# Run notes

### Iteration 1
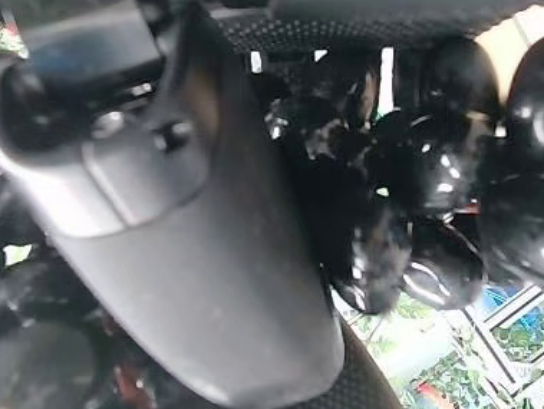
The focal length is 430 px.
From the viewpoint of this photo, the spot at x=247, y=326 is 2.9 inches away.
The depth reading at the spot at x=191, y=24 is 2.4 inches.
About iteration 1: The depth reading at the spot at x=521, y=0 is 2.3 inches.

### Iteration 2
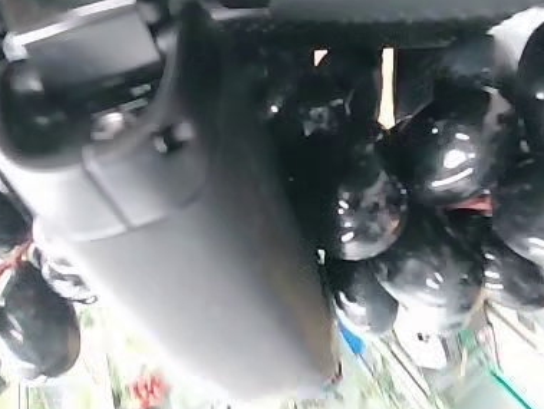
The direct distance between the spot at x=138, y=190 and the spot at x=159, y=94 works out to 0.5 inches.
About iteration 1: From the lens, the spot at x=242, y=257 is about 2.8 inches away.
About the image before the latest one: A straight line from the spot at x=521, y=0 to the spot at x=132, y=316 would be 2.9 inches long.

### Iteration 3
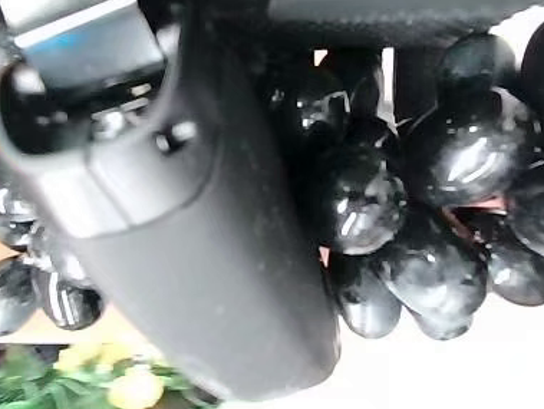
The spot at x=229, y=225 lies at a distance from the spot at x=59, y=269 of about 2.2 inches.

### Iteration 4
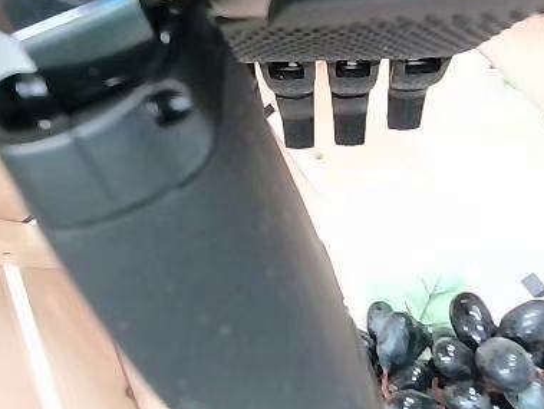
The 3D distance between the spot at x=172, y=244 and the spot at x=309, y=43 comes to 1.8 inches.
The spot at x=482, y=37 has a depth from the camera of 2.8 inches.

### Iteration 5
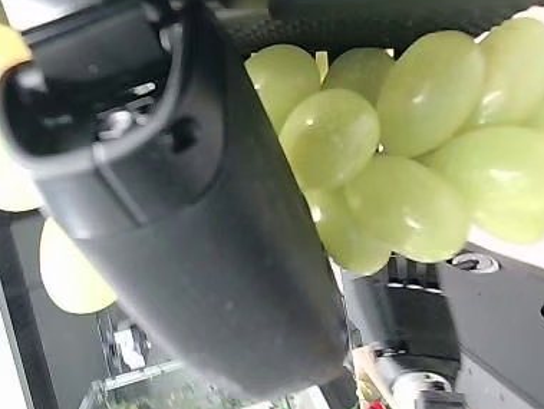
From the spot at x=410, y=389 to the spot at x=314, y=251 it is 14.2 inches.
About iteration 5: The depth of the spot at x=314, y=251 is 3.2 inches.
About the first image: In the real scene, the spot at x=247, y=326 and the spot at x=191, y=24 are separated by 1.9 inches, point to point.
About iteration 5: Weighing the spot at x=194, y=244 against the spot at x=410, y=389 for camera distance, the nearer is the spot at x=194, y=244.
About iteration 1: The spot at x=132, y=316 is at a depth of 2.7 inches.
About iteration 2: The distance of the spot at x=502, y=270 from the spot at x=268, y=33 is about 2.7 inches.
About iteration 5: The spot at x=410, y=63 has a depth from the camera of 3.7 inches.
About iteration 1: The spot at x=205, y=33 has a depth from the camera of 2.4 inches.
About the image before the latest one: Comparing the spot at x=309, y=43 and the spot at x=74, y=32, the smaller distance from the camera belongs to the spot at x=74, y=32.
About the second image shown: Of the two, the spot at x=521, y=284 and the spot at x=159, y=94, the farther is the spot at x=521, y=284.
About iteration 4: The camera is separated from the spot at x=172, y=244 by 2.5 inches.
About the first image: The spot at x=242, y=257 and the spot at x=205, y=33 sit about 1.4 inches from each other.
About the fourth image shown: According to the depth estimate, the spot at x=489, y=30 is 2.6 inches from the camera.
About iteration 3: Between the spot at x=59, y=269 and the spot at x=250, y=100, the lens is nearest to the spot at x=250, y=100.
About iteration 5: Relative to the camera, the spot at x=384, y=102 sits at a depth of 3.9 inches.
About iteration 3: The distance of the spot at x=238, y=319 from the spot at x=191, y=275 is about 0.6 inches.
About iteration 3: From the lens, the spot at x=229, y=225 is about 2.5 inches away.
